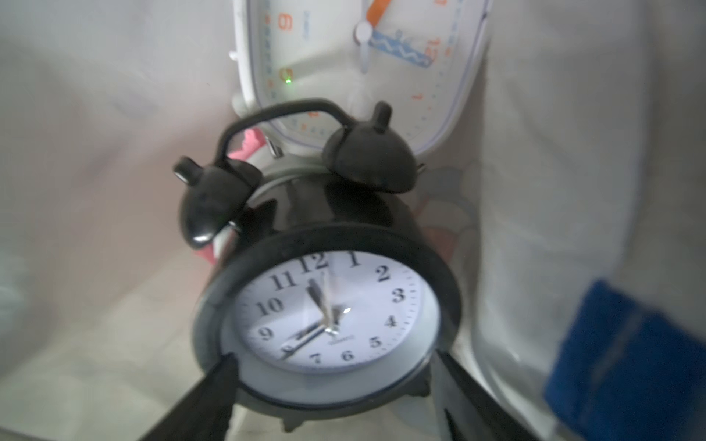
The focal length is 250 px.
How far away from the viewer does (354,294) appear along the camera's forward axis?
0.363ft

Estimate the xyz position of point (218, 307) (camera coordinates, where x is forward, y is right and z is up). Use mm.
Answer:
(95, -48, -31)

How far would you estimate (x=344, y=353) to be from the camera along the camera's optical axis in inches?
4.92

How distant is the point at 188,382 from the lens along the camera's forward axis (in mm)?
232

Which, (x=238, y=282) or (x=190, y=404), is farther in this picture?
(x=238, y=282)

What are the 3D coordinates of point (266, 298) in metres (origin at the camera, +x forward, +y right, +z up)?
(0.106, -0.033, -0.031)

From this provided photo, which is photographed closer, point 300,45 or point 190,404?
point 190,404

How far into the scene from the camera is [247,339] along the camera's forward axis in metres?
0.114

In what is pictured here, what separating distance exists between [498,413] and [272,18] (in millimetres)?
169

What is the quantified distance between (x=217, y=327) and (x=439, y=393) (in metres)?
0.086

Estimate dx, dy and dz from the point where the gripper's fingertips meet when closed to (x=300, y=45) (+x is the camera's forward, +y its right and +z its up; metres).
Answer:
(0.032, -0.023, 0.135)

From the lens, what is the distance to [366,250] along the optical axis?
9.5cm

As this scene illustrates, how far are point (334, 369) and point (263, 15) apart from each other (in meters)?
0.169

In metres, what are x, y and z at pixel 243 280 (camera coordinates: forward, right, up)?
(0.093, -0.037, -0.021)

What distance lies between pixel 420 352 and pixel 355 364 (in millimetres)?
34

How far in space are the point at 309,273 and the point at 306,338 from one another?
3.5 cm

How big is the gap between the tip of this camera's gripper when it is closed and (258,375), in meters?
0.050

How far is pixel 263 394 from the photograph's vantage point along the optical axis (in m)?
0.117

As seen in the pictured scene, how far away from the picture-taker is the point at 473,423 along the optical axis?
6.6cm

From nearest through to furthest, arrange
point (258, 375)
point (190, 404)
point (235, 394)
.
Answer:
point (190, 404)
point (235, 394)
point (258, 375)

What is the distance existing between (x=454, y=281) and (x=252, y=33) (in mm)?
143

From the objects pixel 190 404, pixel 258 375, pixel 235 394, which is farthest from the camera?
pixel 258 375

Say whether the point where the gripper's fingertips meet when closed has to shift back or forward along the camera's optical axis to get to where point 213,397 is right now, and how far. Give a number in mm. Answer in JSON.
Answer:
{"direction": "back", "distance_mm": 22}

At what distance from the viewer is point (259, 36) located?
0.121m

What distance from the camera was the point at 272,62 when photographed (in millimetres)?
128

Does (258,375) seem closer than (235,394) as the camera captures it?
No
